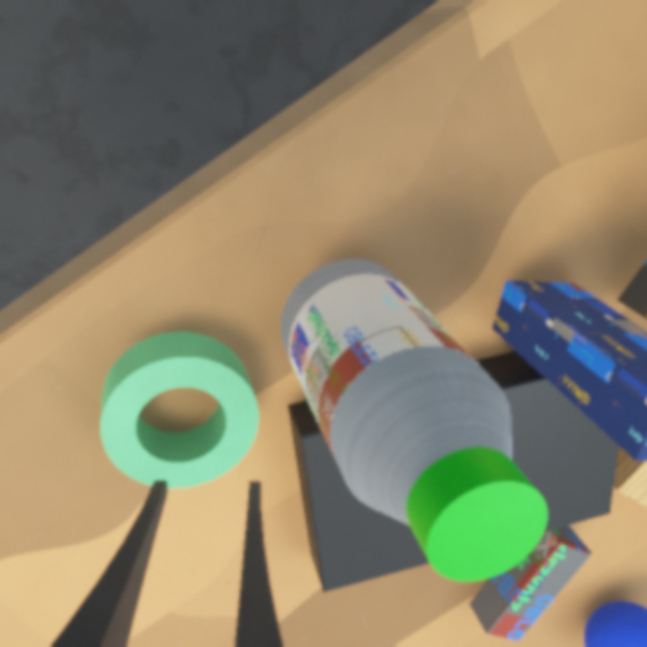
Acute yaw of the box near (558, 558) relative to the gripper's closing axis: 62 deg
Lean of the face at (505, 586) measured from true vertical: 0 deg
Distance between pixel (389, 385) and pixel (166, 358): 8.4cm
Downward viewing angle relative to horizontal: 59 deg
